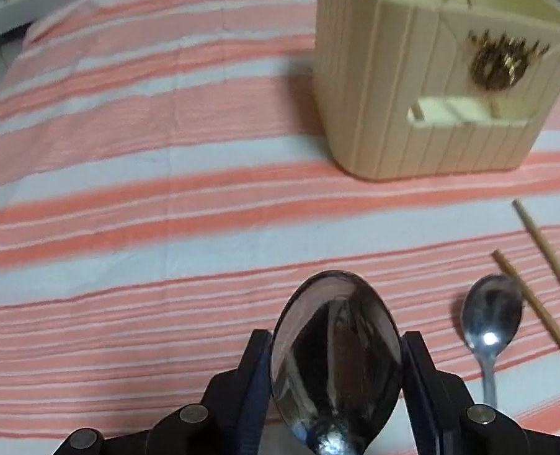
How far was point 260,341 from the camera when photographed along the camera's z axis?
0.111 m

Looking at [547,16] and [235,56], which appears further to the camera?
[235,56]

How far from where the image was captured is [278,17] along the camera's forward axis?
399 millimetres

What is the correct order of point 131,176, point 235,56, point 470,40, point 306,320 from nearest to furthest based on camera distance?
point 306,320 < point 470,40 < point 131,176 < point 235,56

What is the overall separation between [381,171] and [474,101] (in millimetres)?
74

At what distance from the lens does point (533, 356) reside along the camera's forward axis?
0.540 ft

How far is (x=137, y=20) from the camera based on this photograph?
0.420 m

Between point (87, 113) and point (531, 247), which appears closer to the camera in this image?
point (531, 247)

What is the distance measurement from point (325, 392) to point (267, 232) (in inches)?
5.47

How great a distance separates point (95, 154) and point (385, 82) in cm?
21.3

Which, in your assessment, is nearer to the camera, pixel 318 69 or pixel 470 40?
pixel 470 40

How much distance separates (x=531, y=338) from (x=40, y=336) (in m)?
0.278

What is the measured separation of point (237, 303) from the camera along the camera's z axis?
19.5 cm

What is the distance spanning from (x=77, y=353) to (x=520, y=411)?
0.766 feet

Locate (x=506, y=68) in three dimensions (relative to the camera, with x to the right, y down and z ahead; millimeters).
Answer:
(120, -90, 170)

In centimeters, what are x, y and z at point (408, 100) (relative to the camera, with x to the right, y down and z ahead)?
(6.8, -7.0, 19.0)

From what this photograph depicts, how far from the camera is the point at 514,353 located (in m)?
0.168

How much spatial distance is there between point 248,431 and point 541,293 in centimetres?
19.5

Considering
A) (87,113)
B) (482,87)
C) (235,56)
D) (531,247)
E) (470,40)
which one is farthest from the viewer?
(235,56)

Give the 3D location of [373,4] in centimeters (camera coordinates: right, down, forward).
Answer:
(4.0, -10.5, 15.3)

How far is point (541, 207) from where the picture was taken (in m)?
0.225

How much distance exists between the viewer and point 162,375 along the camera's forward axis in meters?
0.173

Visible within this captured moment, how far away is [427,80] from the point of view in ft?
0.589
